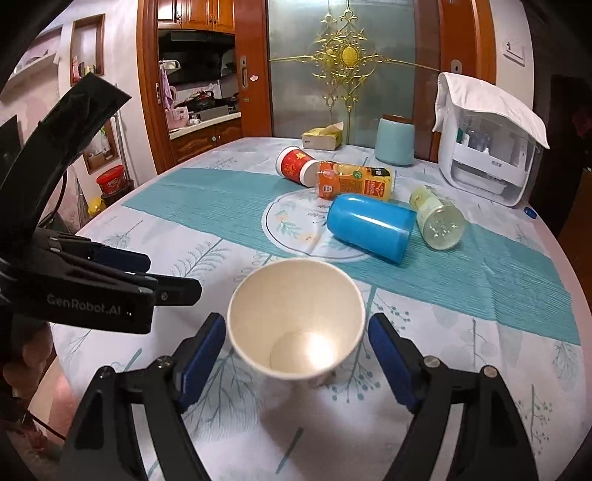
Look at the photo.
Q: Depth ordering question: point (430, 340) in front of point (247, 87) relative to the camera? Write 1 for yes and 0 for no.
A: 1
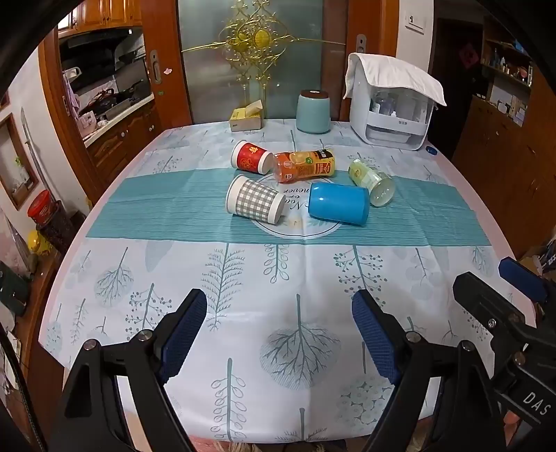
Q: Depth ordering question: point (190, 403) in front of point (150, 217) relative to the camera? Write 1 for yes and 0 for no.
A: 1
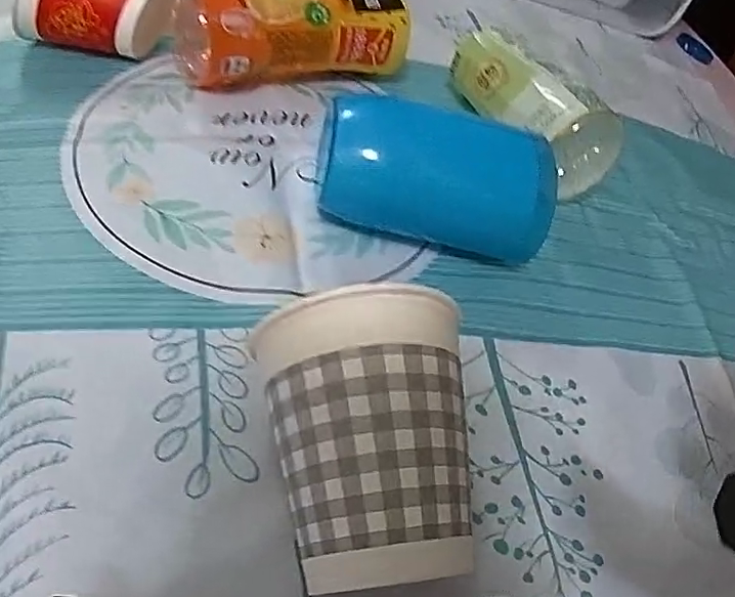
Q: Depth ordering question: point (429, 479) in front of point (491, 169) relative to the camera? Write 1 for yes and 0 for no.
A: 1
